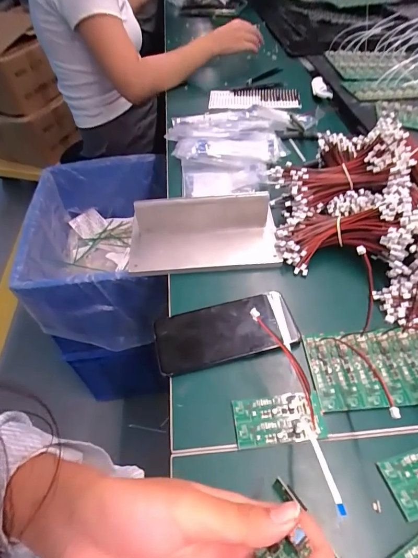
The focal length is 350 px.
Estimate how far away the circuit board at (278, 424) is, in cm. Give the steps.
Endpoints: (234, 426), (322, 413)
Physical span ≈ 8.3 cm
Apparent span = √((322 − 234)² + (426 − 413)²) = 89 px
Depth = focal length × physical span ÷ apparent span = 350 × 8.3 ÷ 89 = 32.6 cm
